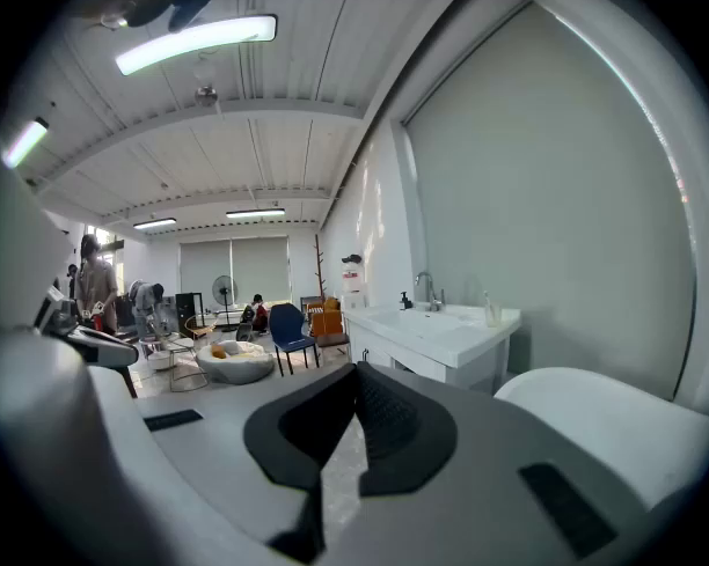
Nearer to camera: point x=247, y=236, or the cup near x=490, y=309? the cup near x=490, y=309
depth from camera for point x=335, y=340 186.1 cm
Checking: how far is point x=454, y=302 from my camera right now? 114.5 cm
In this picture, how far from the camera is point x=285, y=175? 273.4 cm
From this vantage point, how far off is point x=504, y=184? 69.8 cm
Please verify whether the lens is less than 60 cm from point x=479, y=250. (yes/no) no
